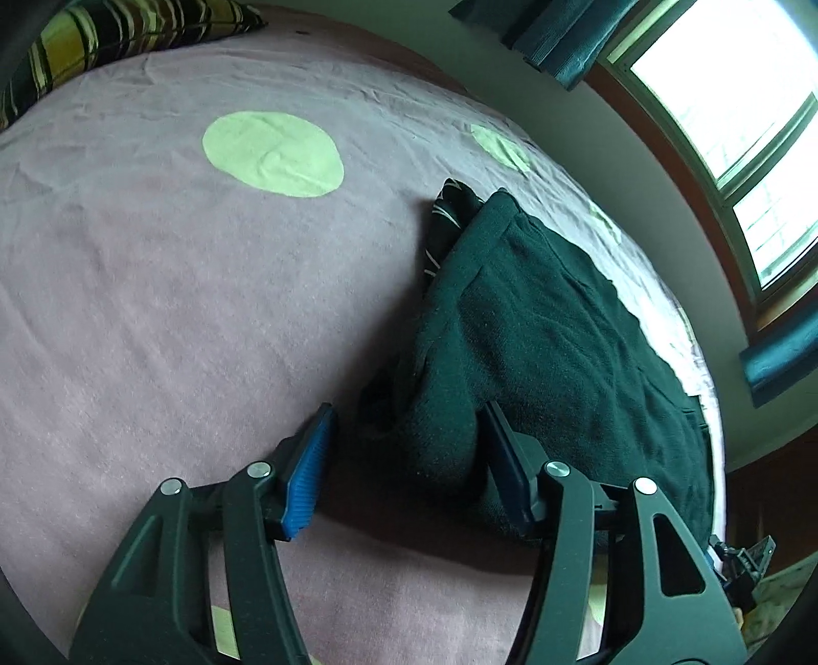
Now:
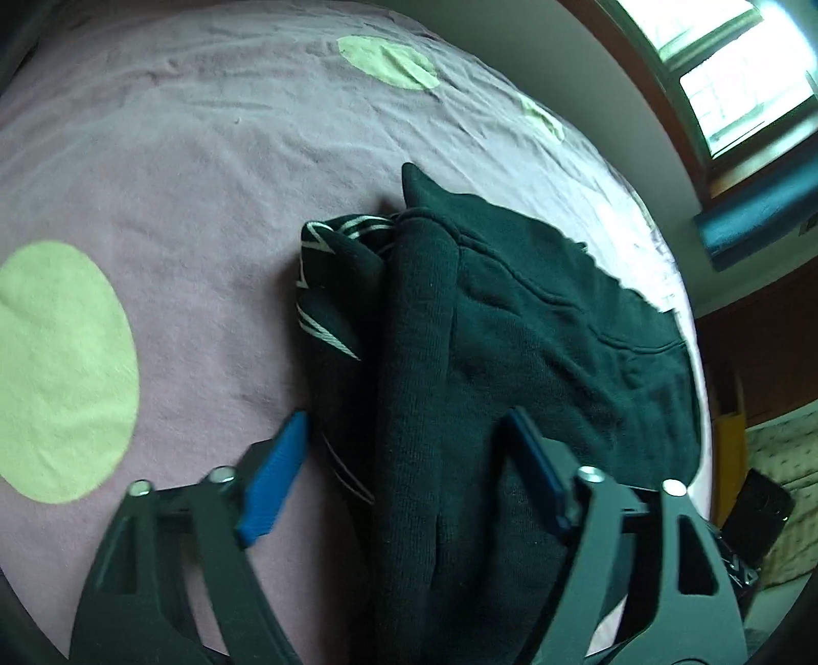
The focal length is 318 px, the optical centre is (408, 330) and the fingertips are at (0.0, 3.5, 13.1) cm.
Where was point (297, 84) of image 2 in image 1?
[444, 139]
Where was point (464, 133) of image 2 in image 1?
[539, 203]
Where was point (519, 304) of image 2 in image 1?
[545, 262]
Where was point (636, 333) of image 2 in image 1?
[656, 375]
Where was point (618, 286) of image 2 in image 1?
[639, 326]
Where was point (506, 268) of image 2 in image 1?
[544, 238]
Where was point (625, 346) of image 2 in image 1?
[642, 371]
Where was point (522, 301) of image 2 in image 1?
[548, 263]
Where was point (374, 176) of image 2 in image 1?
[480, 193]
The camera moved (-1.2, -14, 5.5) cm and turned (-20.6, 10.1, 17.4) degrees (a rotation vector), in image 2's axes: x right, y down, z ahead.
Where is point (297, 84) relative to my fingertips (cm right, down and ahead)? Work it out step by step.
Same point in image 1: (444, 139)
Lens distortion: noticeable, but triangulation still works here
Corrected for the turn = (444, 139) rotated by (20.6, -10.1, -17.4) degrees = (286, -68)
Disparity in y = -68 - 84 = -152 px
Pixels from centre = -68 - 330 = -398 px
Depth = (focal length * move down - pixels from centre * move ahead) / disparity = (318 * (-14) - (-398) * 5.5) / (-152) = (-4452 - (-2189)) / (-152) = -2263 / (-152) = 14.9 cm
Right of the camera: about -7.1 cm
Down from the camera: about -15.8 cm
From the fingertips = (right, down, depth) - fingertips = (-7.1, -15.8, 14.9) - (0.0, 3.5, 13.1) = (-7.1, -19.3, 1.8) cm
Between the fingers? no
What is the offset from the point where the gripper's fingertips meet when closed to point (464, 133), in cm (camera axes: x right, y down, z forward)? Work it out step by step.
Same point in image 1: (539, 203)
Lens distortion: noticeable, but triangulation still works here
Corrected for the turn = (539, 203) rotated by (20.6, -10.1, -17.4) degrees = (432, 17)
Disparity in y = 17 - 133 = -116 px
Pixels from centre = 17 - 330 = -313 px
Depth = (focal length * move down - pixels from centre * move ahead) / disparity = (318 * (-14) - (-313) * 5.5) / (-116) = (-4452 - (-1721.5)) / (-116) = -2730.5 / (-116) = 23.5 cm
Right of the camera: about 4.9 cm
Down from the camera: about -17.2 cm
From the fingertips = (right, down, depth) - fingertips = (4.9, -17.2, 23.5) - (0.0, 3.5, 13.1) = (4.9, -20.7, 10.4) cm
Between the fingers? no
